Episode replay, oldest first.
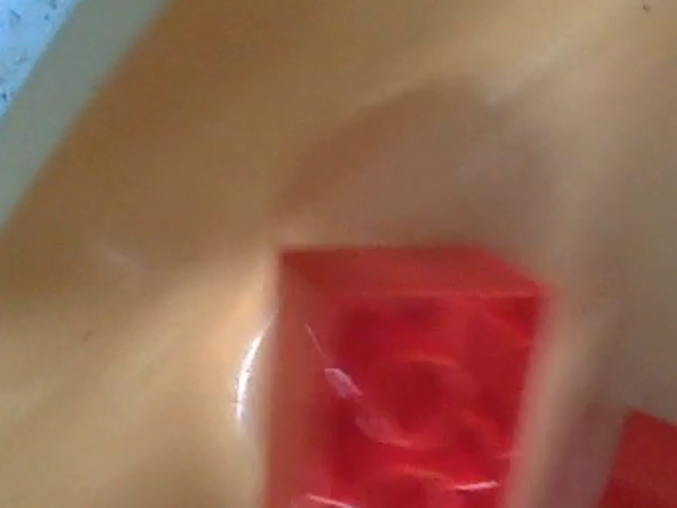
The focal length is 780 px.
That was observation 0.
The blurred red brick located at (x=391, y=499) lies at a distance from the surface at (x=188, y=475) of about 1.5 inches.
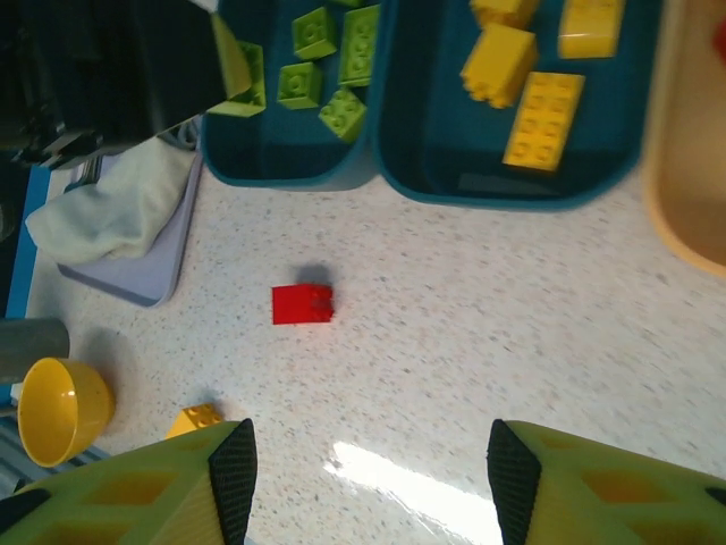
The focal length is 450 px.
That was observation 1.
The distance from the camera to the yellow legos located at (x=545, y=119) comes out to 11.4 inches.
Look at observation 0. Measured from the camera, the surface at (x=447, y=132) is 4.1 inches away.
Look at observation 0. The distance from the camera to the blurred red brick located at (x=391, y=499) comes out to 3.9 inches.
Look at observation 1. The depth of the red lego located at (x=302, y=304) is 14.0 inches.
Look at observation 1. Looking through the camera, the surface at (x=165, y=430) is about 18.1 inches away.
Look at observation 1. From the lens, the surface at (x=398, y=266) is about 13.9 inches away.
